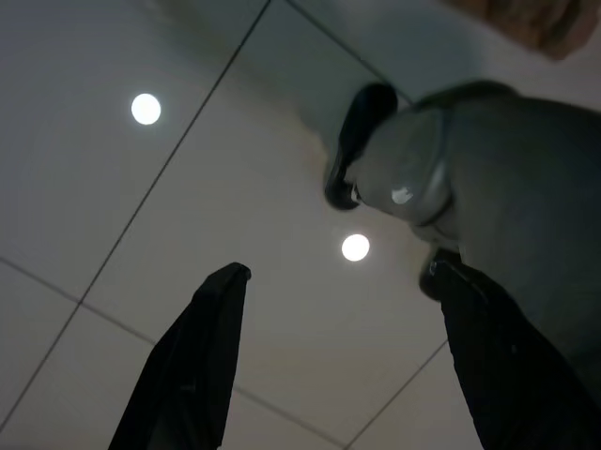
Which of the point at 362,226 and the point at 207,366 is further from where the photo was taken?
the point at 362,226

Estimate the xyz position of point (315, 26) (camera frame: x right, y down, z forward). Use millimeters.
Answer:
(18, -303, 583)

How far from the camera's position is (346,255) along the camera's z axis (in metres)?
0.68

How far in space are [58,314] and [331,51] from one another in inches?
26.25

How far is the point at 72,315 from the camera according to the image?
703mm

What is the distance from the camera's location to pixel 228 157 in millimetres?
628

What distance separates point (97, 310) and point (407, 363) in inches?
23.41

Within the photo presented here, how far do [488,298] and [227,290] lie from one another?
59mm

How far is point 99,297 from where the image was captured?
0.69m

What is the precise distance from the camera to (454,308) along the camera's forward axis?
0.325ft

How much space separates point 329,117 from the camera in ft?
2.02

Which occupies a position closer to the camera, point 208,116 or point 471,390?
point 471,390

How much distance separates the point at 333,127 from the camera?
62.1 cm

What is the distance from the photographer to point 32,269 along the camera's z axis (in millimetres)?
675

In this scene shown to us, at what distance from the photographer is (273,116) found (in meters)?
0.61

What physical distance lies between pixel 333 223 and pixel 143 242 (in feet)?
1.09

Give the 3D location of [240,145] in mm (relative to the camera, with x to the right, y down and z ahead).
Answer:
(-102, -128, 623)

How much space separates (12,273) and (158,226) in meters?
0.28

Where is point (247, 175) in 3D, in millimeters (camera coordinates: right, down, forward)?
(-93, -80, 636)

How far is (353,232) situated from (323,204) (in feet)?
0.24

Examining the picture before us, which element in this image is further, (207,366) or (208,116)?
(208,116)
